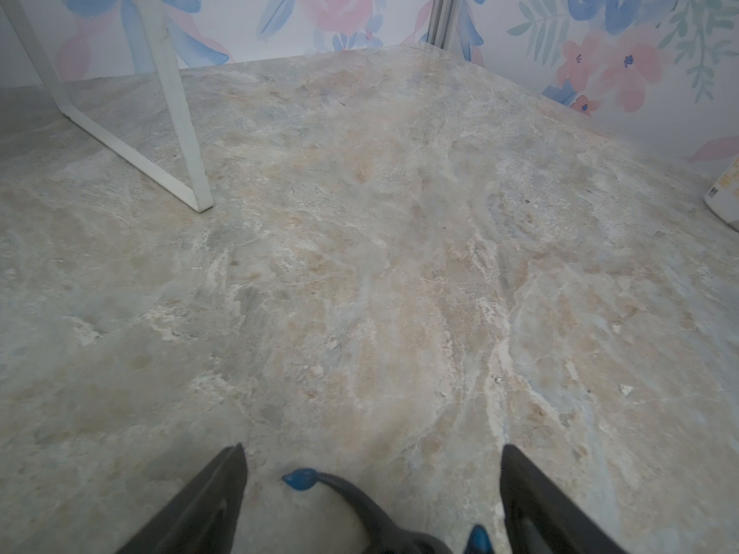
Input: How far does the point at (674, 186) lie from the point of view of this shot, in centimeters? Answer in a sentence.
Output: The estimated depth of the point at (674, 186) from the camera is 34.0 cm.
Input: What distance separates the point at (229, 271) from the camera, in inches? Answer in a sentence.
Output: In this image, the depth of the point at (229, 271) is roughly 7.7 in.
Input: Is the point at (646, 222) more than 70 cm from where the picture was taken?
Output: no
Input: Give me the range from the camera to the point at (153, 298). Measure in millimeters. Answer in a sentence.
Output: The camera is separated from the point at (153, 298) by 177 mm.
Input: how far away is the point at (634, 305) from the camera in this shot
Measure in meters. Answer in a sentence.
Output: Measured from the camera, the point at (634, 305) is 0.217 m away.
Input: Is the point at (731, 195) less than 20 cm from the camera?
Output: no
